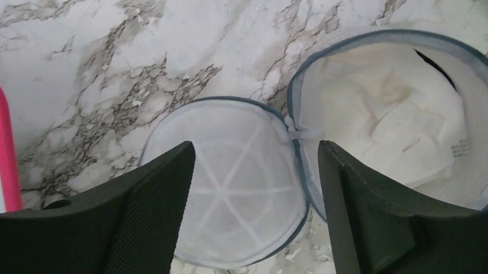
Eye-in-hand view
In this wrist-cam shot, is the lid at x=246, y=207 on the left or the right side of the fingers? Left
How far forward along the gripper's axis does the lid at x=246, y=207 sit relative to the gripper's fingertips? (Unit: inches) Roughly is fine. 1 inch
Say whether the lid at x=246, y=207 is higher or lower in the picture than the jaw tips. Lower
